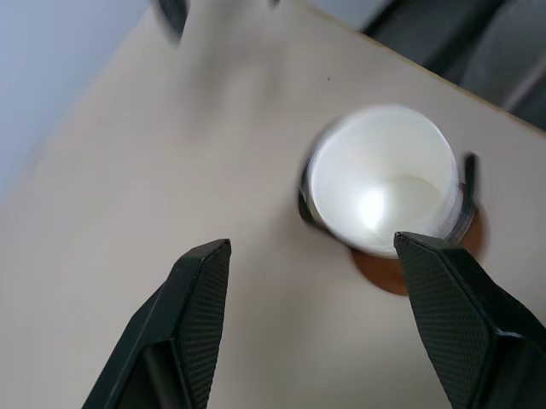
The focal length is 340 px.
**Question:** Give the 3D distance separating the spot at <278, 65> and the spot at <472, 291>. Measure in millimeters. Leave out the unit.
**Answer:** 363

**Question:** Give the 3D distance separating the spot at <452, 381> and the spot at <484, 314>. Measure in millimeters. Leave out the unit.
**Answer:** 22

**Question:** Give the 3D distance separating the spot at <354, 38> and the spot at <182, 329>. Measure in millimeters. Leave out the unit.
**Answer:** 357

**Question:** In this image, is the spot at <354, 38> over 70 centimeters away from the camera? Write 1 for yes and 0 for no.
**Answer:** 0

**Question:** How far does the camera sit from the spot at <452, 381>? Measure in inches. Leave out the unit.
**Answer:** 2.9

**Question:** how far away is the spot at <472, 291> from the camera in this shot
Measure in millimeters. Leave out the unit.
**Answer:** 66

